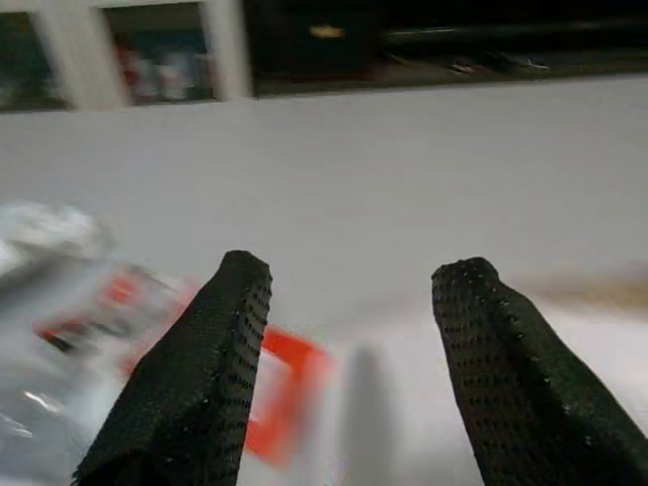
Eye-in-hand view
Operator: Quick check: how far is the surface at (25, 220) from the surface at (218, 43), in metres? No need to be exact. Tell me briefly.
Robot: Straight-line distance, the surface at (25, 220) to the surface at (218, 43): 0.75 metres.
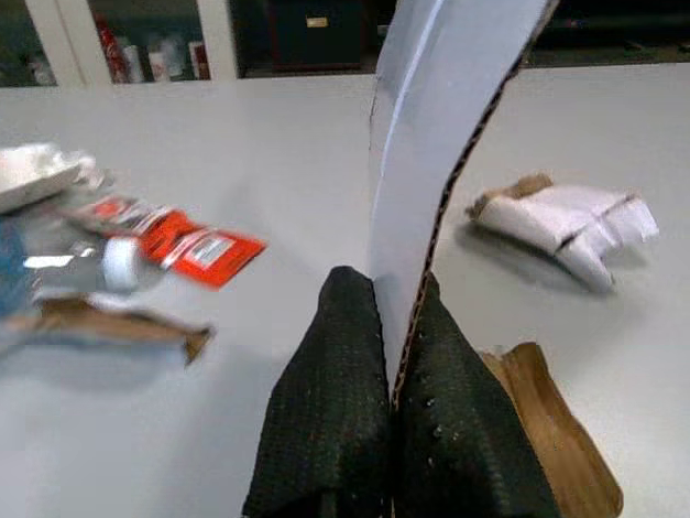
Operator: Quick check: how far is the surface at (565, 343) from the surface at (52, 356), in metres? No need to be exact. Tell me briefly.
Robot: Straight-line distance, the surface at (565, 343) to the surface at (52, 356): 0.25 metres.
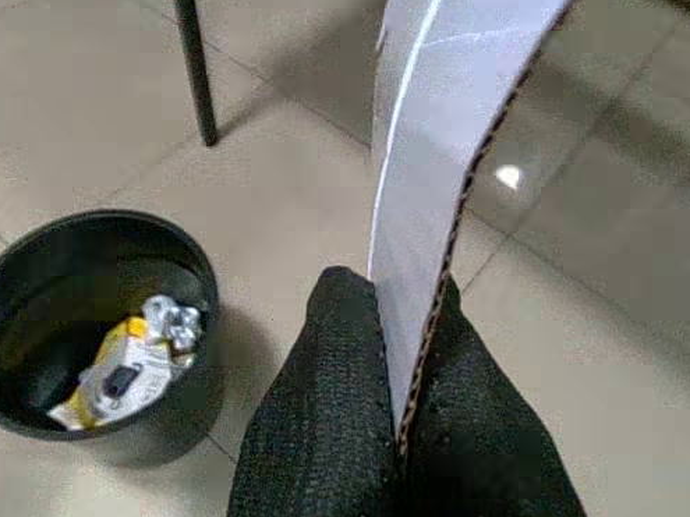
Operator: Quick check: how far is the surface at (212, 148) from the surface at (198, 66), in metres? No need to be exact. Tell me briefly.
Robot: Straight-line distance, the surface at (212, 148) to the surface at (198, 66): 0.20 metres.
